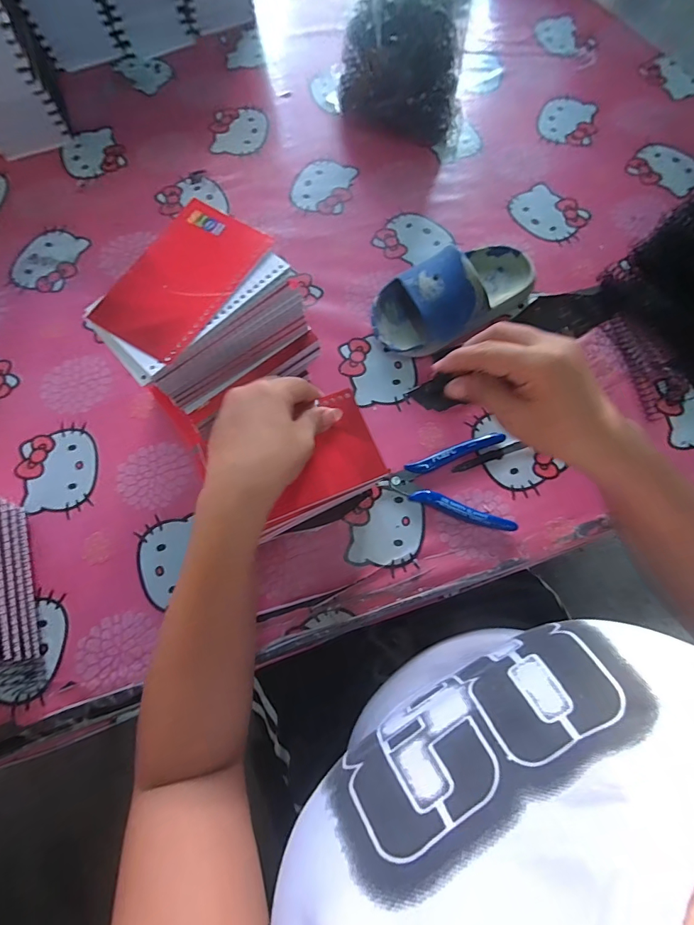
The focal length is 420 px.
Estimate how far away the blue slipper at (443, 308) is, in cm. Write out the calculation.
Opposite edges: (377, 338), (524, 254)
Real size across the line of sight ≈ 16.6 cm
Size in the image = √((524 - 377)² + (338 - 254)²) = 169 px
Depth = focal length × real size / size in the image = 420 × 16.6 / 169 = 41.3 cm
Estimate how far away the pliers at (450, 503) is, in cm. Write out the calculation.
Opposite edges: (381, 485), (517, 529)
Real size across the line of sight ≈ 12.7 cm
Size in the image = √((517 - 381)² + (529 - 485)²) = 143 px
Depth = focal length × real size / size in the image = 420 × 12.7 / 143 = 37.3 cm
